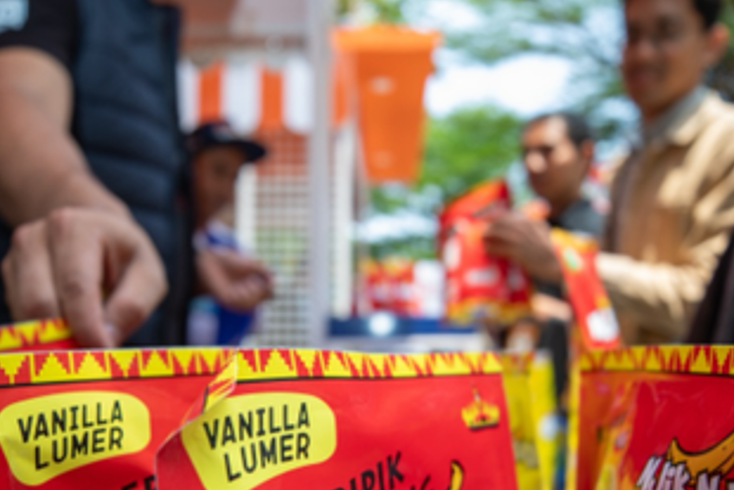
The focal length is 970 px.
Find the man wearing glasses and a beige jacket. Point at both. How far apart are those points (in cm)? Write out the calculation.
Man wearing glasses: at (668, 162), depth ≈ 197.9 cm
Beige jacket: at (678, 218), depth ≈ 188.0 cm
Gap in the image plane ≈ 12.8 cm
Depth gap = 197.9 - 188.0 = 9.9 cm
Total distance = √(gap in the image plane² + depth gap²) = √(12.8² + 9.9²) = 16.2 cm
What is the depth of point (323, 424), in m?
0.636
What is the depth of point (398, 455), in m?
0.663
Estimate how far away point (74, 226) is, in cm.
84.2
